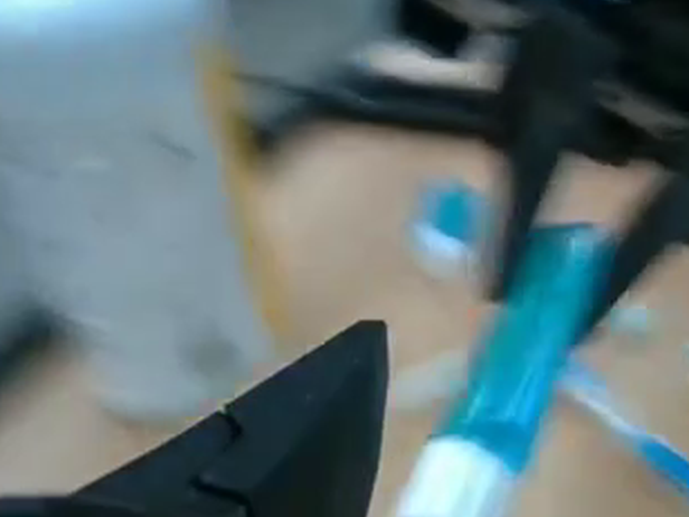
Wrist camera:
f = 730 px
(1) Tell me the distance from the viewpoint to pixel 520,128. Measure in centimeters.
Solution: 20.3
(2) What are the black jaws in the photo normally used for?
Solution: Gripping and holding objects
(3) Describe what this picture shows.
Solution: A blurry close-up shows black gripper jaws around a shiny teal and white object, with a large pale grey object and some small blue and white items on a tan surface.
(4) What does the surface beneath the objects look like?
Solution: It is a plain tan or light brown surface.
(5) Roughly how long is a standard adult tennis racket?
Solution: A standard adult tennis racket is about 69 centimetres, or 27 inches, long.
